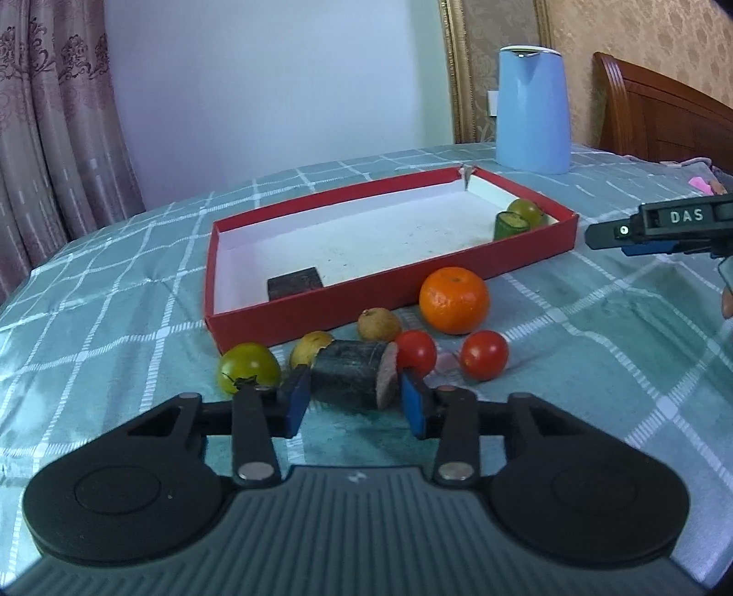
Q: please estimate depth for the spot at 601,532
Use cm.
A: 3.5 centimeters.
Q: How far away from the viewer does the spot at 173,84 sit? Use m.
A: 0.918 meters.
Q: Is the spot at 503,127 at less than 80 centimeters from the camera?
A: Yes.
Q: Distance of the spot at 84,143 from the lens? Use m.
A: 0.812 meters.
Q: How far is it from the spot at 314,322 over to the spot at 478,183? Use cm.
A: 29.3 centimeters.
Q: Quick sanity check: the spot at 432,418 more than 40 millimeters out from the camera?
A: Yes.
